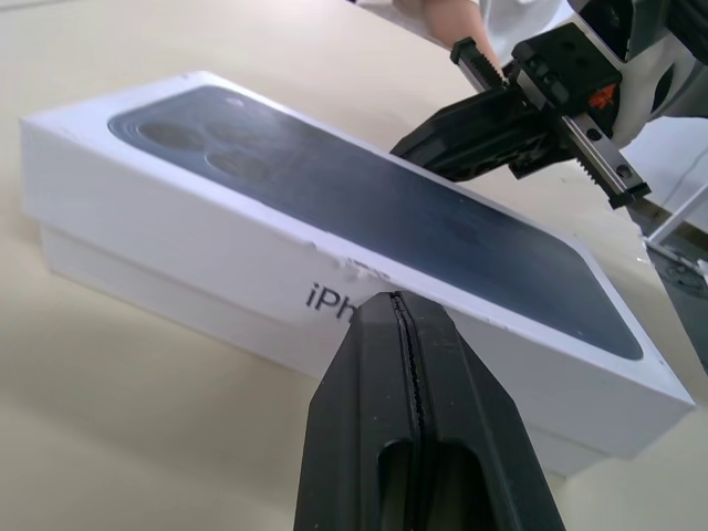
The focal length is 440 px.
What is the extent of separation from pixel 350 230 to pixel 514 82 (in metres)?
0.126

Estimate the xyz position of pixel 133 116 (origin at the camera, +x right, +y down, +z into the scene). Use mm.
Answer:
(-60, -41, 117)

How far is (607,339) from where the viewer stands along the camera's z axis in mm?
121

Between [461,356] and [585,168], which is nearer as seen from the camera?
[461,356]

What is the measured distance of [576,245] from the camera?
7.08 inches

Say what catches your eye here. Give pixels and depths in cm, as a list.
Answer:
- white box (145, 278): 11.8 cm

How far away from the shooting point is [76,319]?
0.123 m

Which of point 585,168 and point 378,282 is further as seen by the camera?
point 585,168

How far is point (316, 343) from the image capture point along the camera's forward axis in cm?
11.6

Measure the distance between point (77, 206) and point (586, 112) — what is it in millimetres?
185

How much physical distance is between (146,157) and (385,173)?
0.086m

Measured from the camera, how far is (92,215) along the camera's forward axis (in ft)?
0.356

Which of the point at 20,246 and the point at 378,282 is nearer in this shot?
the point at 378,282

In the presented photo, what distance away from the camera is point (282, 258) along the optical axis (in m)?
0.102

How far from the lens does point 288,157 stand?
0.450ft

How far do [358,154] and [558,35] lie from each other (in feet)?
0.326

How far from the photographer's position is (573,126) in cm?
17.5

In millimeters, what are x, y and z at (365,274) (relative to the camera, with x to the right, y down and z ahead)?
(3, 2, 99)
